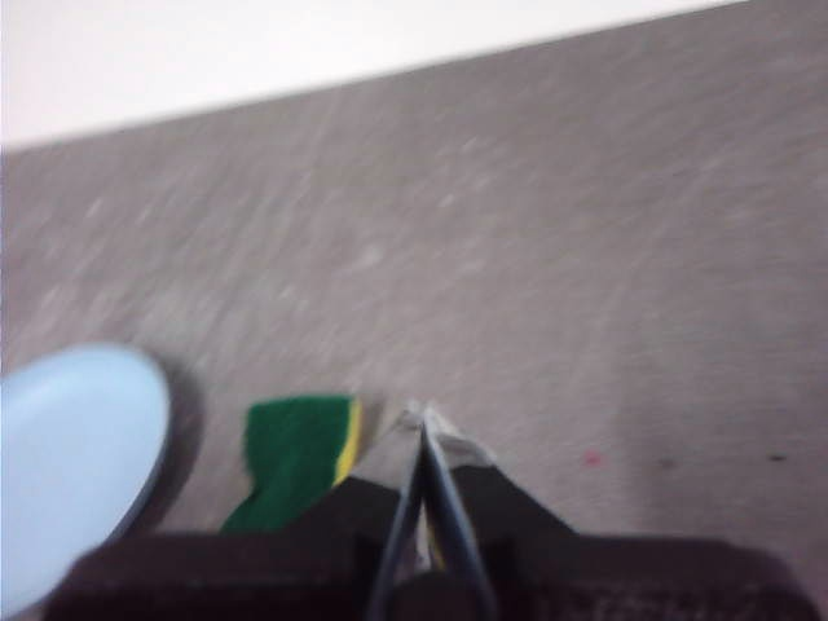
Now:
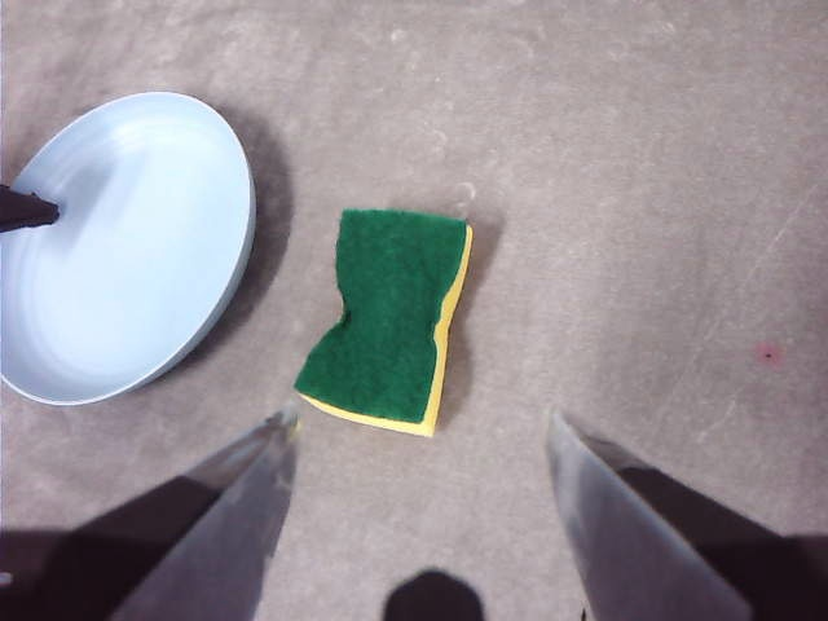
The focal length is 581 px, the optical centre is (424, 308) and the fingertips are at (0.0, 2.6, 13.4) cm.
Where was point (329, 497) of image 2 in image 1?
out of view
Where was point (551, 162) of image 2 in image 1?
[413, 355]
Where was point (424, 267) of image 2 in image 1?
[318, 436]
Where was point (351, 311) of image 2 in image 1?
[258, 489]
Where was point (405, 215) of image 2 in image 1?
[301, 399]
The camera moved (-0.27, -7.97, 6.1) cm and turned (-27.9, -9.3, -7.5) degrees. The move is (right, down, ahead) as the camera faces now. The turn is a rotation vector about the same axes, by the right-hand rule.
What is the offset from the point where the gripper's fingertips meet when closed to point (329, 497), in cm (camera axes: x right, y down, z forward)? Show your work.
Match in image 1: out of view, so can't triangulate
Estimated depth: about 29.2 cm
Right of the camera = (x - centre x) * depth / focal length = (329 - 424) * 29.2 / 581 = -4.8 cm
Down from the camera = (y - centre y) * depth / focal length = (497 - 308) * 29.2 / 581 = 9.5 cm
From the fingertips = (right, down, depth) - fingertips = (-4.8, 9.5, 29.2) - (0.0, 2.6, 13.4) = (-4.8, 6.9, 15.8) cm
If I closed now, would that point be between the fingertips? no
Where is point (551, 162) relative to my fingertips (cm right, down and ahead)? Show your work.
Match in image 1: (413, 355)
Lens distortion: small
Without the rotation = (413, 355) rotated by (27.9, 9.3, 7.5) degrees = (526, 62)
Disparity in y = 62 - 162 = -100 px
Pixels from centre = 62 - 308 = -246 px
Depth = (focal length * move down - pixels from centre * move ahead) / disparity = (581 * (-7.97) - (-246) * 6.1) / (-100) = (-4630.57 - (-1500.6)) / (-100) = -3129.97 / (-100) = 31.3 cm
Right of the camera = (x - centre x) * depth / focal length = (551 - 424) * 31.3 / 581 = 6.8 cm
Down from the camera = (y - centre y) * depth / focal length = (162 - 308) * 31.3 / 581 = -7.9 cm
From the fingertips = (right, down, depth) - fingertips = (6.8, -7.9, 31.3) - (0.0, 2.6, 13.4) = (6.8, -10.5, 17.9) cm
If I closed now, would that point be between the fingertips? no
